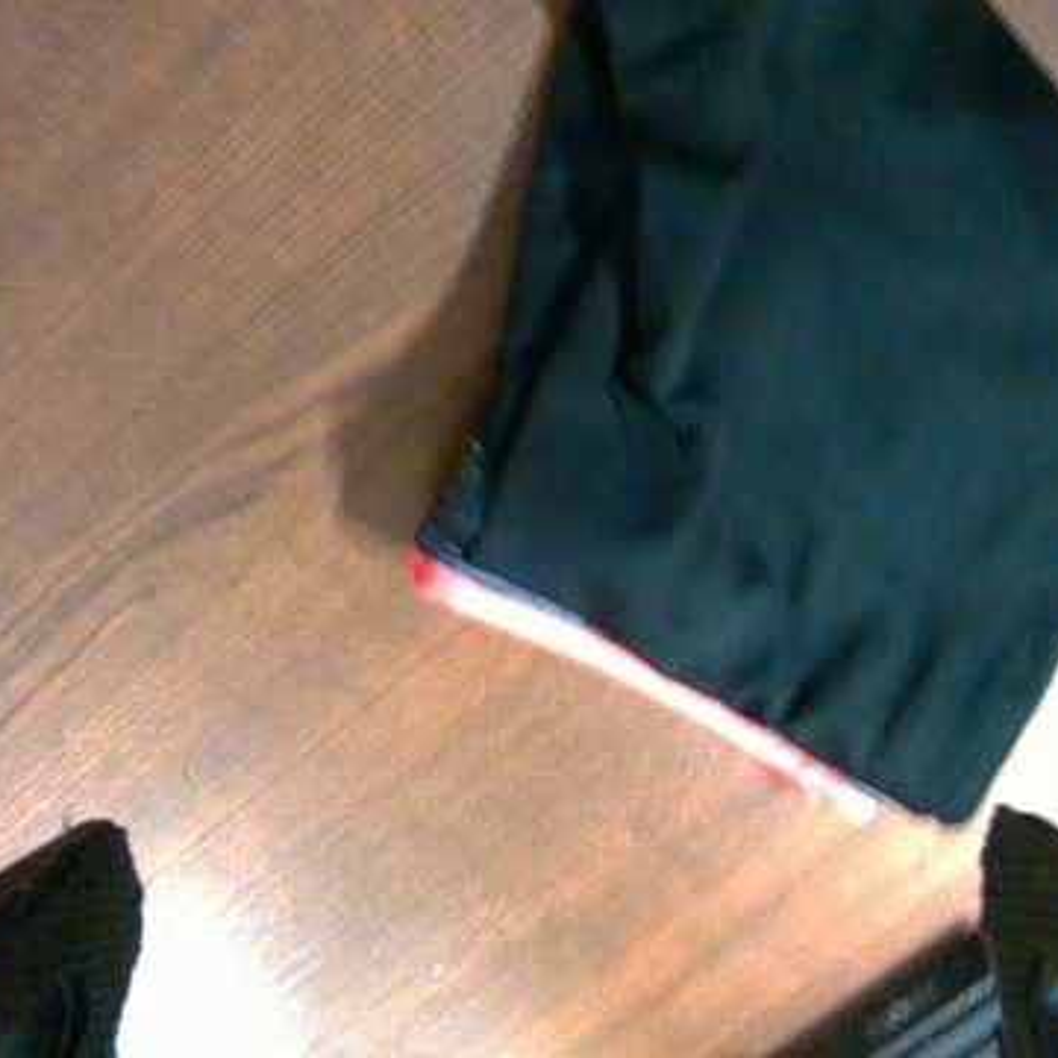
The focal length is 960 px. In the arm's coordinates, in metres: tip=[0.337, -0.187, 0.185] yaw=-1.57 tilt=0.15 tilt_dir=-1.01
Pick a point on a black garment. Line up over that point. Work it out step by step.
Black garment: at (894, 392)
Going straight down, the gripper lands at: (444, 418)
Gap right in the picture ≈ 0.123 m
Gap up in the picture ≈ 0.011 m
Picture right, in the arm's axes = (cos(yaw), sin(yaw)) = (cos(-1.57), sin(-1.57)) = (0.001, -1.000)
Picture up, in the arm's axes = (-sin(yaw), cos(yaw)) = (1.000, 0.001)
Move = gap right · picture right + gap up · picture up = 0.123 · (0.001, -1.000) + 0.011 · (1.000, 0.001) = (0.011, -0.123) m
Goal = tip + move = (0.337, -0.187) + (0.011, -0.123) = (0.348, -0.310) m
Length of the move = √(0.011² + (-0.123)²) = 0.123 m
Lined up already (within 0.02 m)? 0.123 ≥ 0.02, so no
